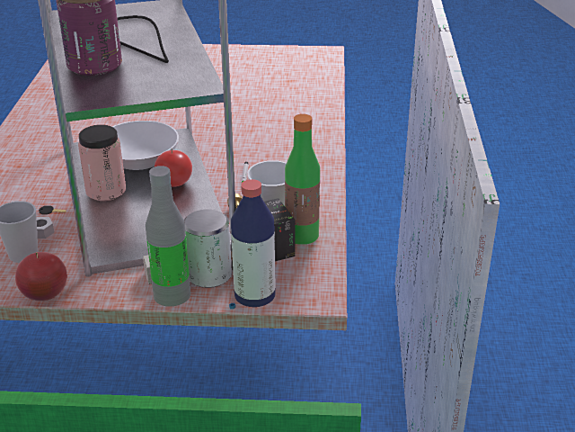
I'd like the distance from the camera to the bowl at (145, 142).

174 cm

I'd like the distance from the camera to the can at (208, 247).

134 cm

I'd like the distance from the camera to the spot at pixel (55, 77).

121 cm

